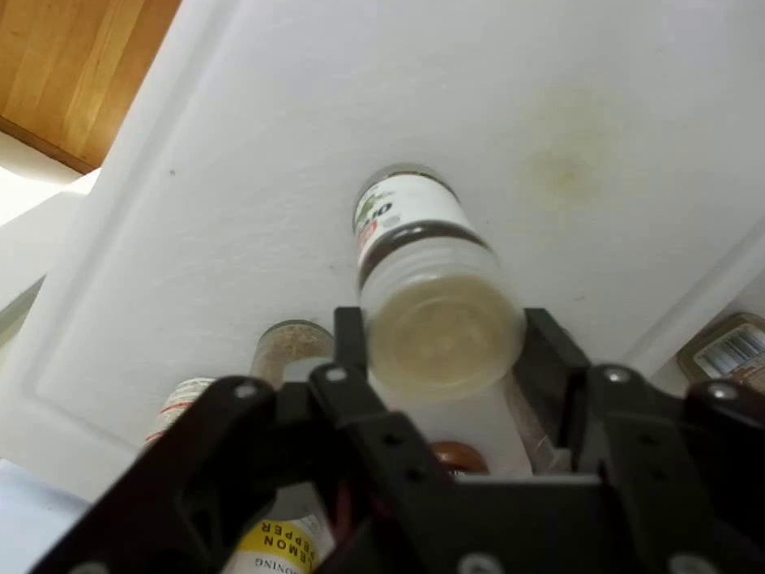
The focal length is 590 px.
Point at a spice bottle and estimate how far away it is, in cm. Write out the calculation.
Location: (442, 309)
Edge pixels: (360, 291), (500, 269)
Span in pixels = √((500 − 360)² + (291 − 269)²) = 142 px
Physical span ≈ 4.1 cm
Distance = focal length × physical span ÷ span in pixels = 590 × 4.1 ÷ 142 = 17.0 cm
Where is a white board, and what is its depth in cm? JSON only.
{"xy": [621, 117], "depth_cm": 25.6}
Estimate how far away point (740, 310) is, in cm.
33.4
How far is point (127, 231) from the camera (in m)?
0.288
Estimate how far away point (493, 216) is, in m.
0.276
